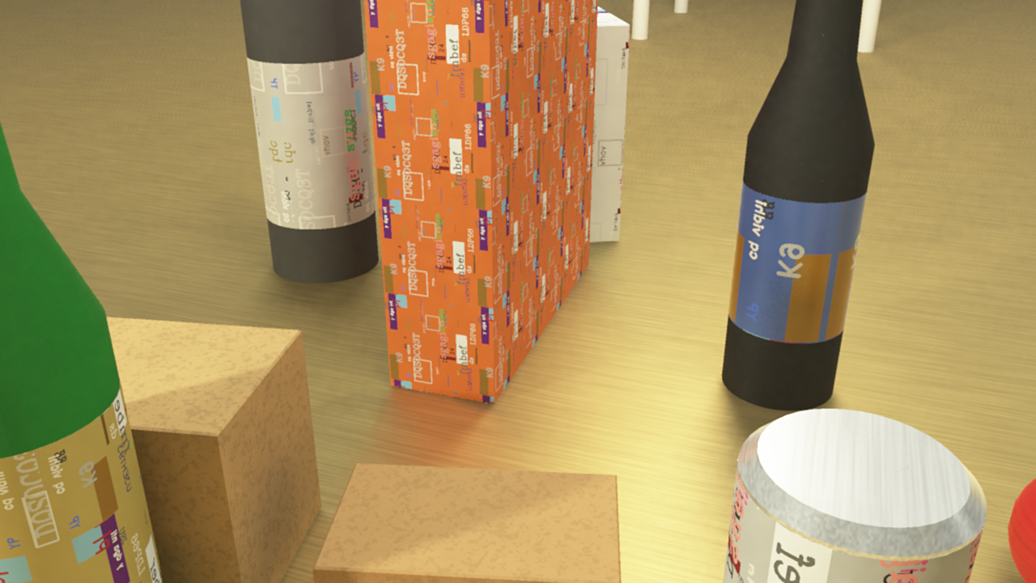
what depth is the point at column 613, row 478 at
Somewhere near 35 cm.

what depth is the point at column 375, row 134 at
Somewhere near 43 cm.

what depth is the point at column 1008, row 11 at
Somewhere near 193 cm.

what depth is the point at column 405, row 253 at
Somewhere near 45 cm.

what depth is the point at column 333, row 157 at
Somewhere near 59 cm.

